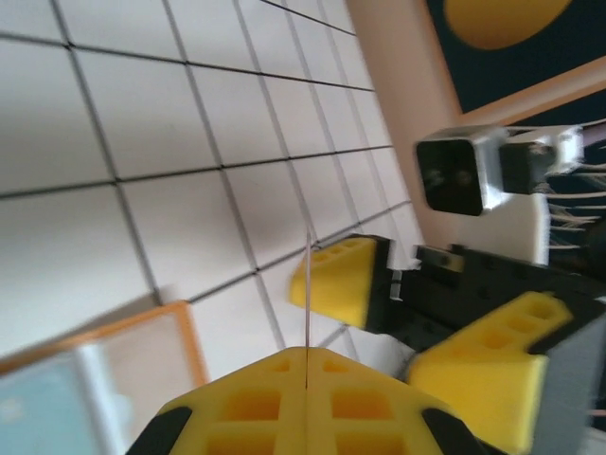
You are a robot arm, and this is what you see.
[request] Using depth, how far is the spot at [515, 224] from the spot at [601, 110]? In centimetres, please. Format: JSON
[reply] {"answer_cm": 48.9}
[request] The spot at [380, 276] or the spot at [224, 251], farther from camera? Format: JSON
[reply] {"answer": "spot at [224, 251]"}
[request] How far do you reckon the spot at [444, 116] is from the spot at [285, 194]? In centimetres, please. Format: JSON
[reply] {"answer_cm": 38.7}
